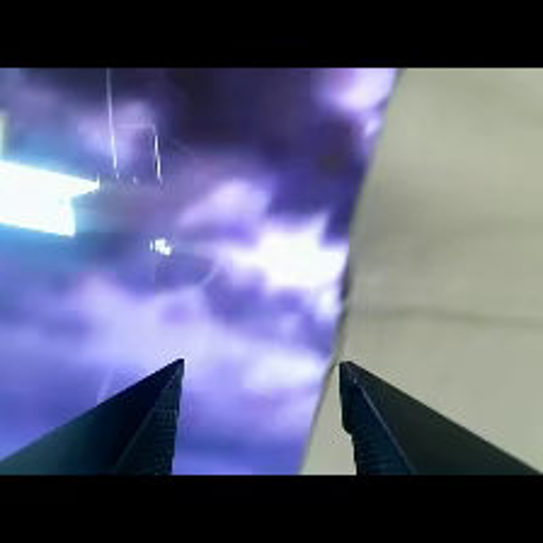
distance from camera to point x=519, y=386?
32.7 centimetres
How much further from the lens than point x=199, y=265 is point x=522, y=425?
5.9 centimetres
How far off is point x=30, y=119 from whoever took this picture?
24.3 centimetres
